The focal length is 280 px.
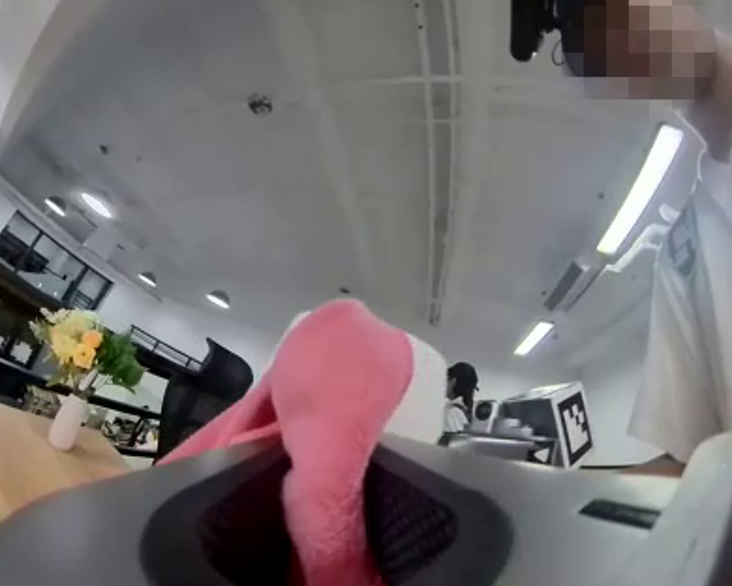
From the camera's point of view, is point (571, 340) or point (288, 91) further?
point (571, 340)

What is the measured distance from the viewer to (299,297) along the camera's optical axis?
18.953 feet

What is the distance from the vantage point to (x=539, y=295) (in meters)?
3.786

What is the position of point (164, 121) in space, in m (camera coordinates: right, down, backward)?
(-2.531, -2.282, -2.755)

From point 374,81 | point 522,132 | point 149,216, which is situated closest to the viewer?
point 374,81

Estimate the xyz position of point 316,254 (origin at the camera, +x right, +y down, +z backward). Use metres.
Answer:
(-0.836, -0.664, -4.772)

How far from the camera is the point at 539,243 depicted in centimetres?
300.9

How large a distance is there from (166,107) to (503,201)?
13.240ft

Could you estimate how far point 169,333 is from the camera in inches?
221.89

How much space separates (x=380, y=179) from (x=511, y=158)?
1.352 metres

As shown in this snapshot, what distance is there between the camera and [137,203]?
14.397ft

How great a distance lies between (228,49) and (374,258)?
10.865ft

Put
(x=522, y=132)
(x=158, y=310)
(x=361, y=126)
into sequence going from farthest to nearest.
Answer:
(x=158, y=310), (x=361, y=126), (x=522, y=132)

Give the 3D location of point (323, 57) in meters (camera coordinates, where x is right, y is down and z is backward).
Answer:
(-0.275, -1.978, -1.956)

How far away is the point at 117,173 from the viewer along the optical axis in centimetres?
371.2

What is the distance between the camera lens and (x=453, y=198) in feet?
9.181

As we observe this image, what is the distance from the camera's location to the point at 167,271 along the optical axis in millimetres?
6003

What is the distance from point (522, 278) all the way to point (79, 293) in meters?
8.217

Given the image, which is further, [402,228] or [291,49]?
[402,228]

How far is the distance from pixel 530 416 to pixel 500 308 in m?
4.631

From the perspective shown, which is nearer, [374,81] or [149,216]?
[374,81]

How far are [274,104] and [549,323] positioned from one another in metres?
3.922

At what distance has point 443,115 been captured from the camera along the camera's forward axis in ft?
7.052
